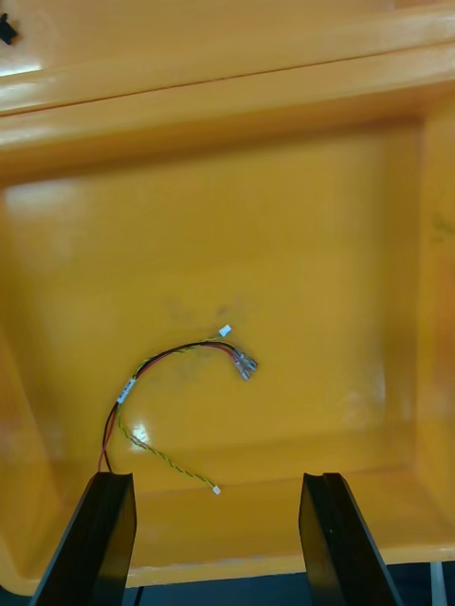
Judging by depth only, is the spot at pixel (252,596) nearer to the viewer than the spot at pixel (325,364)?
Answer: No.
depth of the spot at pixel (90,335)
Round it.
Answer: 27cm.
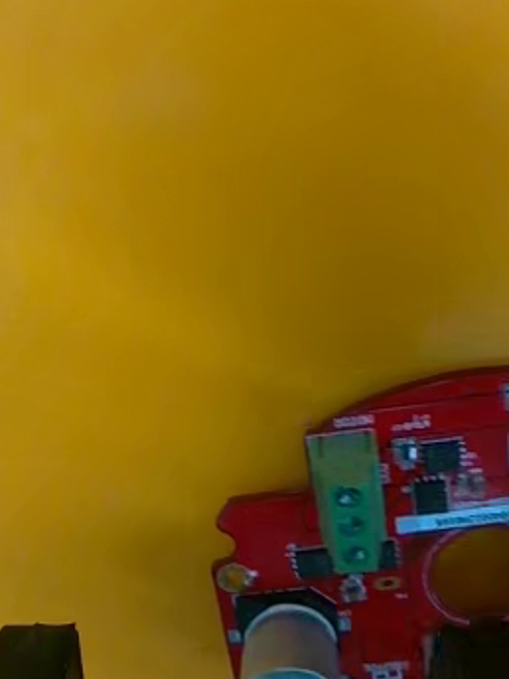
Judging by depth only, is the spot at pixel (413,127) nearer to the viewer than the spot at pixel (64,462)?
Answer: Yes.
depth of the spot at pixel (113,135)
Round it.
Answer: 10cm.
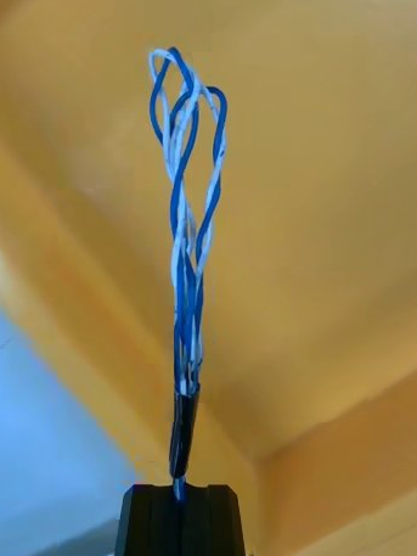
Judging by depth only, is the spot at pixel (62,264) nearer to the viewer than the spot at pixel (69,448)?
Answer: Yes.
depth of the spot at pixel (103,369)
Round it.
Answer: 20cm.
